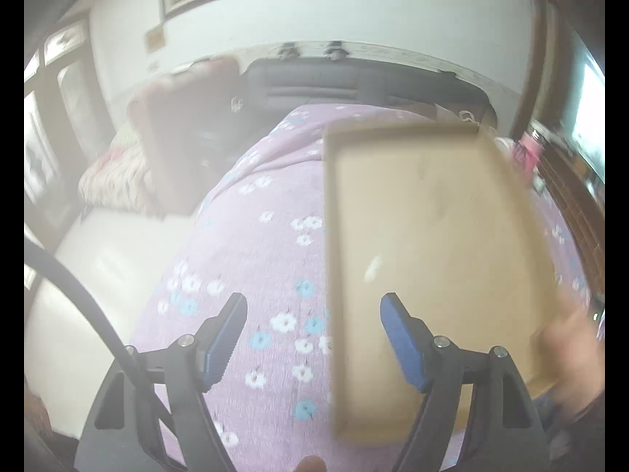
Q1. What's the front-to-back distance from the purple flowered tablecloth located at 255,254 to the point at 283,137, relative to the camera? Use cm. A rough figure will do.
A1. 13 cm

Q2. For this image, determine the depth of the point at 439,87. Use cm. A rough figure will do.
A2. 103 cm

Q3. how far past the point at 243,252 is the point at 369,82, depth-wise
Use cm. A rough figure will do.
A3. 83 cm

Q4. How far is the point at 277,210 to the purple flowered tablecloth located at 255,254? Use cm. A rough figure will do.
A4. 8 cm

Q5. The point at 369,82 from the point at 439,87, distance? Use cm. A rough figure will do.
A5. 48 cm

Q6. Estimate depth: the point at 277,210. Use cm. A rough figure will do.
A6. 33 cm

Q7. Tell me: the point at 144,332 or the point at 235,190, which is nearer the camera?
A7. The point at 144,332

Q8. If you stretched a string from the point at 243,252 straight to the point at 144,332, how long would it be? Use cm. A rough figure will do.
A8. 18 cm

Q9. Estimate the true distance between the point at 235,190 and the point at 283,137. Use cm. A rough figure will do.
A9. 15 cm

